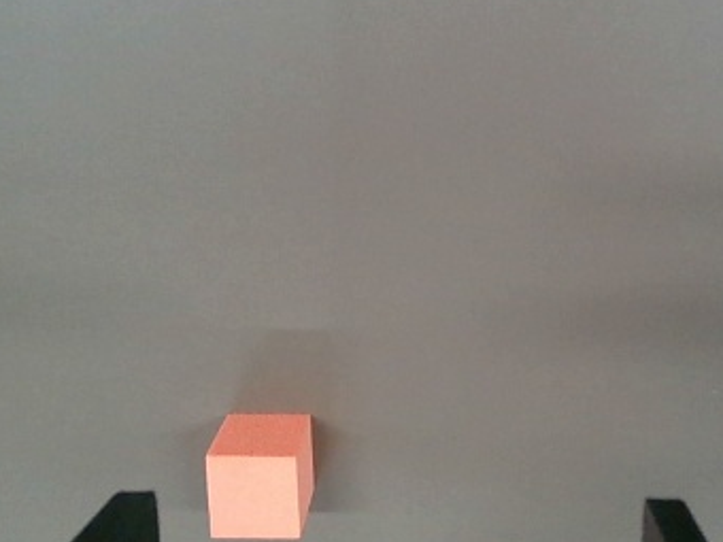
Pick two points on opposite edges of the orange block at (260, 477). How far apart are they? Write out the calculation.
Actual size: about 8.2 cm
Edge pixels: (260, 415), (260, 538)
Apparent size = 538 - 415 = 123 px
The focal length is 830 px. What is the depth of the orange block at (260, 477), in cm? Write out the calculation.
Depth = focal length * actual size / apparent size = 830 * 8.2 / 123 = 55.3 cm
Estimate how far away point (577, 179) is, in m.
0.552
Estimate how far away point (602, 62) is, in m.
0.532
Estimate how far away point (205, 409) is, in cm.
58.8
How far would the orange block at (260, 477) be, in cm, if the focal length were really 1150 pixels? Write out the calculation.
Depth = focal length * actual size / apparent size = 1150 * 8.2 / 123 = 76.7 cm
